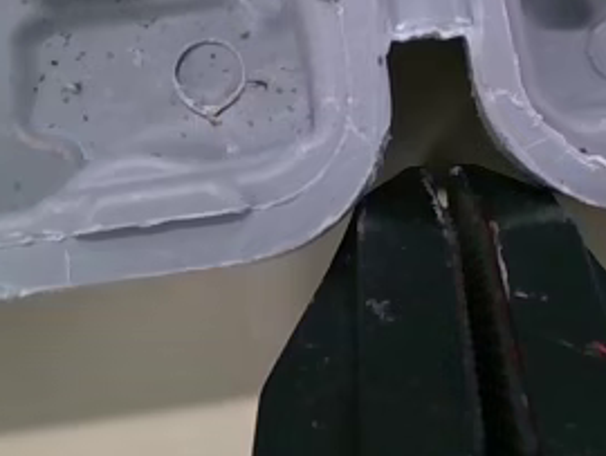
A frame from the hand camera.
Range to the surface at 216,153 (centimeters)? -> 9.9
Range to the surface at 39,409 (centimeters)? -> 11.0
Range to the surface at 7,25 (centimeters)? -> 10.4
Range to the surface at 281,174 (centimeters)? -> 8.1
